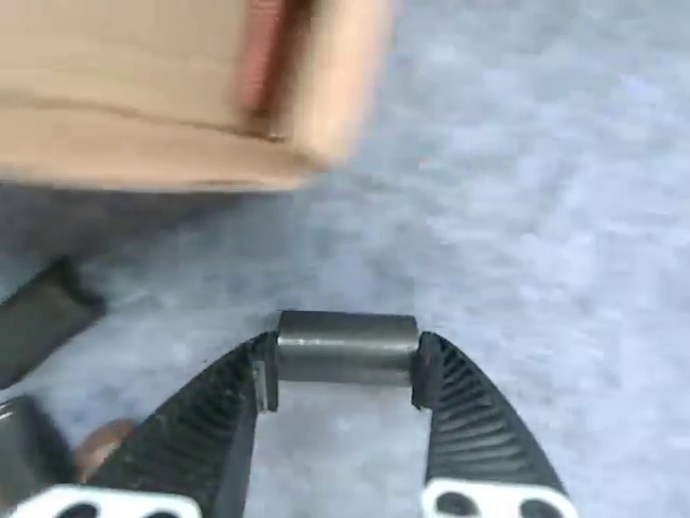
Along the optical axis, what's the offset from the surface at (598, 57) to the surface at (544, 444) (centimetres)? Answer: 2.5 cm
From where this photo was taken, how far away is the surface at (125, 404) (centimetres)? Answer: 13.7 cm
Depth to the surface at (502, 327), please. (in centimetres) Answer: 12.9 cm
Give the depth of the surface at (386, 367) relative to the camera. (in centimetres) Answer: 11.2 cm
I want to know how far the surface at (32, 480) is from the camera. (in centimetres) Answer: 12.7 cm
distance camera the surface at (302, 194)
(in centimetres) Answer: 12.2 cm
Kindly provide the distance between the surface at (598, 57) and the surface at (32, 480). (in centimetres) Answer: 17.3 cm
